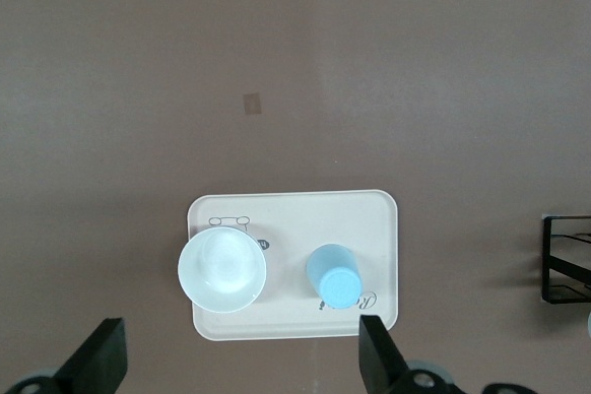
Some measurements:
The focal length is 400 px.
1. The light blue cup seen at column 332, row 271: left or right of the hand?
Right.
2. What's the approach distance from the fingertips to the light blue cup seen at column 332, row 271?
Roughly 33.6cm.
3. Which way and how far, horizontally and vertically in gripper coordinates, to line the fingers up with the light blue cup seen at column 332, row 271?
Right by 9.1cm, then down by 9.2cm.
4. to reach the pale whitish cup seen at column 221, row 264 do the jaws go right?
Nope.
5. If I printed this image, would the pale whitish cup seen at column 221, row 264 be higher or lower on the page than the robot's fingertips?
Higher.
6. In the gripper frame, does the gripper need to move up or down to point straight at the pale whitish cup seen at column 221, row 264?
Down.
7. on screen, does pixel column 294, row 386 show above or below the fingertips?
Below.
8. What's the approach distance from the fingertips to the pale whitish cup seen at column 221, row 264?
Roughly 39.9cm.
